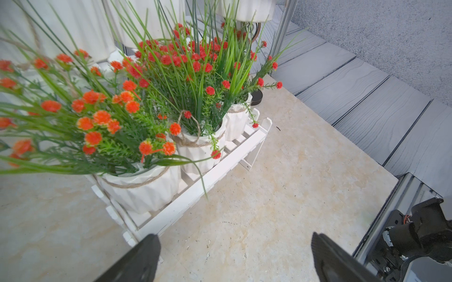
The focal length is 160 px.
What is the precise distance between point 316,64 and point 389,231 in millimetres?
610

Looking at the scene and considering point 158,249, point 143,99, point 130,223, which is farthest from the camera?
point 130,223

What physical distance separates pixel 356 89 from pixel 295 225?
567 mm

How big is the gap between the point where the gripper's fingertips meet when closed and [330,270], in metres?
0.053

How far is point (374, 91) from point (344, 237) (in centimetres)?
51.2

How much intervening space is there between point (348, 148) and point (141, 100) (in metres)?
0.683

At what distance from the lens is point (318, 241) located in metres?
0.088

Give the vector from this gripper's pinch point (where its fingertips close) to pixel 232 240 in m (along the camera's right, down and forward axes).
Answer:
(0.004, 0.133, 0.238)

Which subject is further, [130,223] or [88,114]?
[130,223]

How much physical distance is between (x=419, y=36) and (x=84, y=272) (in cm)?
95.5

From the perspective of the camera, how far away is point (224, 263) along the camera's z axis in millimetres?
307

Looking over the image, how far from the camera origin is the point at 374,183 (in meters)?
0.507

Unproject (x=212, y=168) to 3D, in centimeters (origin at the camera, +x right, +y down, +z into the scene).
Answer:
(-3.0, 3.2, 26.0)

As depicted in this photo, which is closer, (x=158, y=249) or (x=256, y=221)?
(x=158, y=249)

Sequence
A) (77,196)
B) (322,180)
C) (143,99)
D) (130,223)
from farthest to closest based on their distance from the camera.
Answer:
(322,180)
(77,196)
(130,223)
(143,99)

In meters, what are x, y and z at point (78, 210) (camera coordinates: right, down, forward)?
(-0.302, 0.116, 0.314)

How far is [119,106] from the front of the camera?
4.75 inches

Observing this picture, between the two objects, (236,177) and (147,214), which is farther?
(236,177)

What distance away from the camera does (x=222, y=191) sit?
0.390 meters

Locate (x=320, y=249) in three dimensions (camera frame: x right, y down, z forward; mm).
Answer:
(49, 52, 86)

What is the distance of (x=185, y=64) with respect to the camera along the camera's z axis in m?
0.158

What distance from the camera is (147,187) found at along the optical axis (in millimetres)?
173

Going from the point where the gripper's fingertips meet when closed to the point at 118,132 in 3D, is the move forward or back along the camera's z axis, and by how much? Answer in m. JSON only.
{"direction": "forward", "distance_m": 0.020}

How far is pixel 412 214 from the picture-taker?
36.7cm

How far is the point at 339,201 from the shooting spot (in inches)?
17.33

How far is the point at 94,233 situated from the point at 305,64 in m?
0.890

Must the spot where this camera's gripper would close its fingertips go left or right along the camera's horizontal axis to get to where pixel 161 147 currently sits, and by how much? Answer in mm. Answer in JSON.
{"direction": "left", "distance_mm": 53}
